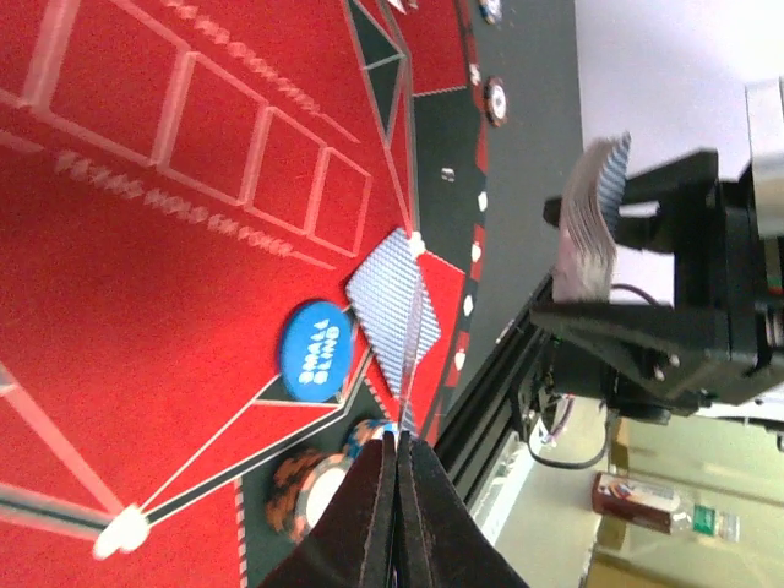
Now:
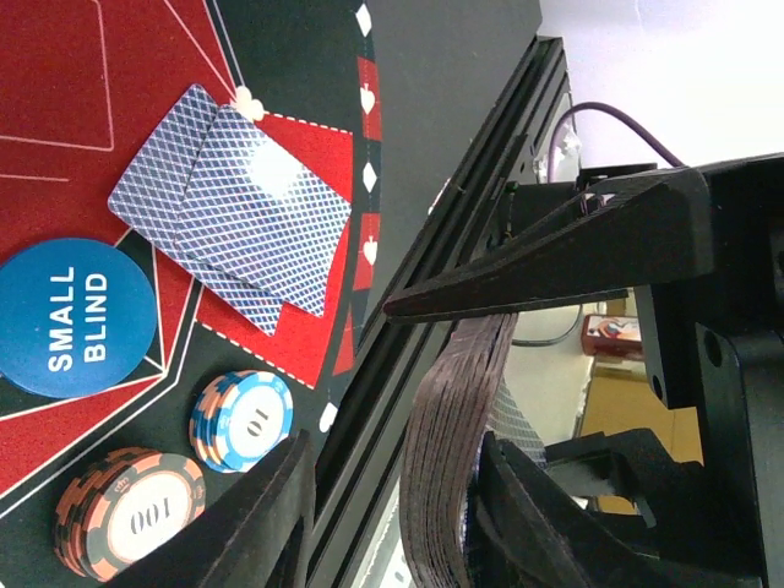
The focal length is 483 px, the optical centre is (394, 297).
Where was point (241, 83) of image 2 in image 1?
[418, 229]
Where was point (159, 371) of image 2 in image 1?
[340, 403]
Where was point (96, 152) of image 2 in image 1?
[348, 256]
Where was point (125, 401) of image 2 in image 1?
[321, 415]
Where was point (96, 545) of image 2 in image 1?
[301, 504]
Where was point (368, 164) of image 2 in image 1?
[468, 297]
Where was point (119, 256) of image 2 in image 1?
[343, 319]
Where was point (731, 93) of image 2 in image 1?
hidden
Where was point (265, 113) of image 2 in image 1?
[424, 250]
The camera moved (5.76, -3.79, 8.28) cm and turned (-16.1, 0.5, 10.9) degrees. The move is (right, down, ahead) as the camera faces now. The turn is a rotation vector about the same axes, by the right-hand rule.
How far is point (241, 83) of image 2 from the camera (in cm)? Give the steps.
Same point in image 1: (418, 229)
Lens distortion: small
Corrected for the turn = (418, 229) rotated by (16.1, -0.5, -10.9) degrees = (388, 78)
Parallax in x = 388 - 241 = 147 px
Pixels from centre = 388 - 394 = -6 px
Depth = (focal length × move right - pixels from centre × move ahead) / parallax = (483 × 5.76 - (-6) × 8.28) / 147 = (2782.08 - (-49.68)) / 147 = 2831.76 / 147 = 19.3 cm
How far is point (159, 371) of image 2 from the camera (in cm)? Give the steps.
Same point in image 1: (340, 403)
Lens distortion: small
Corrected for the turn = (340, 403) rotated by (16.1, -0.5, -10.9) degrees = (345, 275)
Parallax in x = 345 - 159 = 186 px
Pixels from centre = 345 - 394 = -49 px
Depth = (focal length × move right - pixels from centre × move ahead) / parallax = (483 × 5.76 - (-49) × 8.28) / 186 = (2782.08 - (-405.72)) / 186 = 3187.8 / 186 = 17.1 cm
